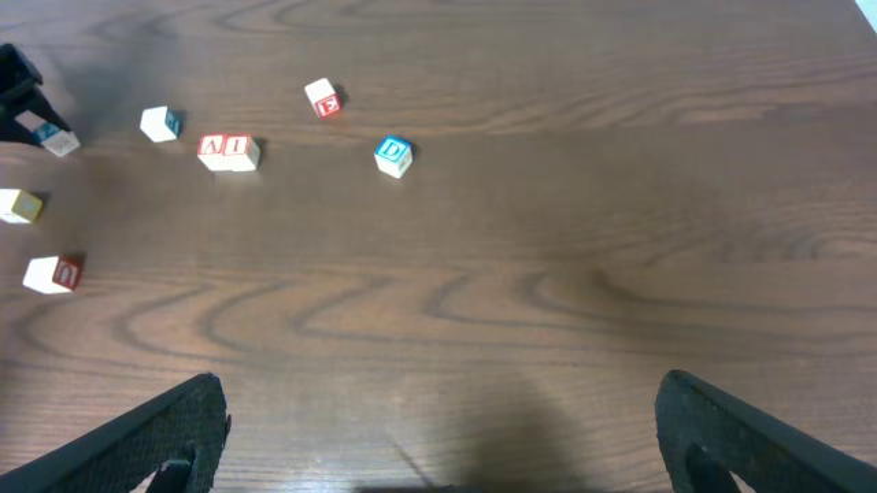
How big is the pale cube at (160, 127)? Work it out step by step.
Real span ≈ 4.2 cm
Edge pixels: (160, 107), (160, 141)
Span in the image = 141 − 107 = 34 px
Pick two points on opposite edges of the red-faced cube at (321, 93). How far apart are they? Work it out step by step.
Real span ≈ 4.1 cm
Edge pixels: (315, 81), (331, 113)
Span in the image = √((331 − 315)² + (113 − 81)²) = 36 px
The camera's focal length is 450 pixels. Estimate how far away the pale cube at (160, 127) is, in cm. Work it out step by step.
Depth = focal length × real span / span in the image = 450 × 4.2 / 34 = 55.6 cm
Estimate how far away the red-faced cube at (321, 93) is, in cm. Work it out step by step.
Depth = focal length × real span / span in the image = 450 × 4.1 / 36 = 51.2 cm
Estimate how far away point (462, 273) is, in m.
0.457
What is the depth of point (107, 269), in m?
0.494
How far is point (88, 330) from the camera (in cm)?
46.5
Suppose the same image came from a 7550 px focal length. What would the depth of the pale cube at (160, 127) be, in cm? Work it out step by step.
Depth = focal length × real span / span in the image = 7550 × 4.2 / 34 = 932.6 cm
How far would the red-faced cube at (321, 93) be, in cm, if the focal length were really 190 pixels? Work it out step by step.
Depth = focal length × real span / span in the image = 190 × 4.1 / 36 = 21.6 cm
